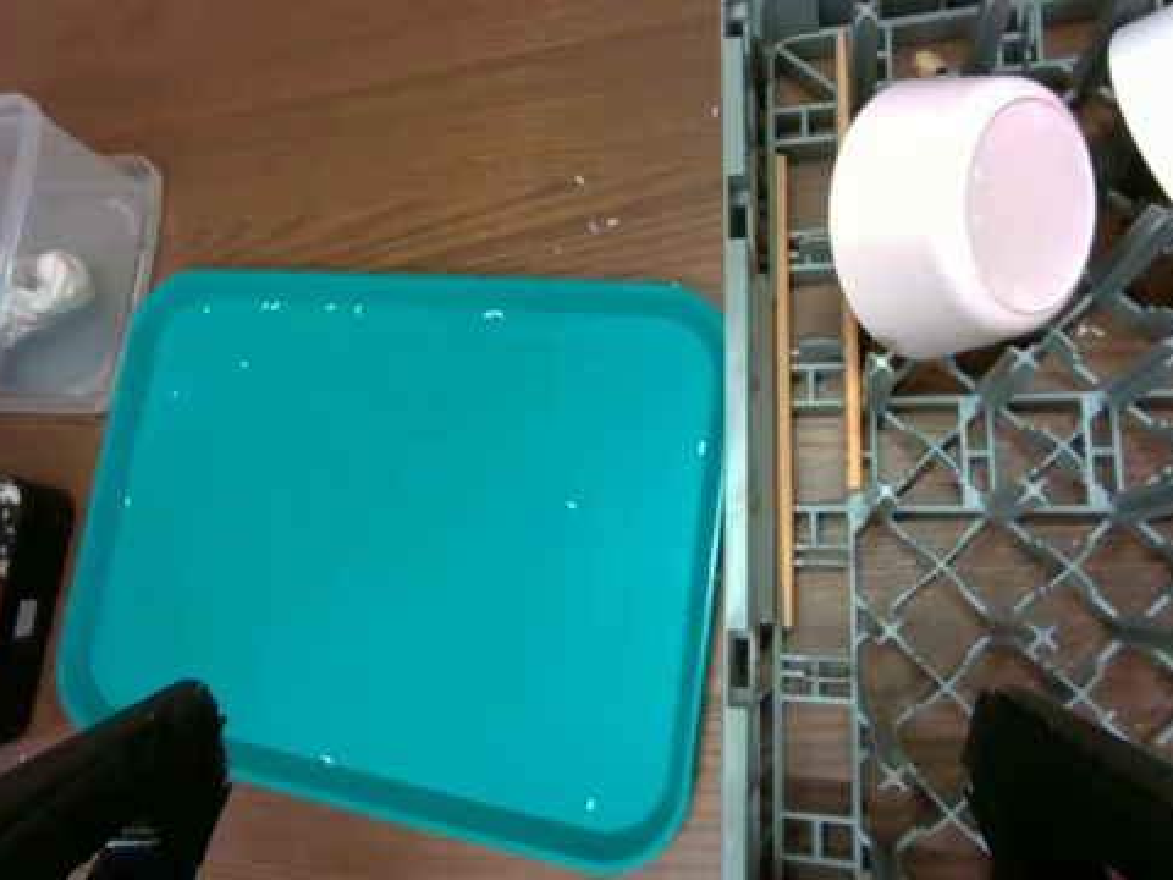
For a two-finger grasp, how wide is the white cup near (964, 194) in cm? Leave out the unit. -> 10.9
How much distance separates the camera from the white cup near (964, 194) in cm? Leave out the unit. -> 28.3
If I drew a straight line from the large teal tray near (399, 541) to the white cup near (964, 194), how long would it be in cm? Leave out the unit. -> 34.0
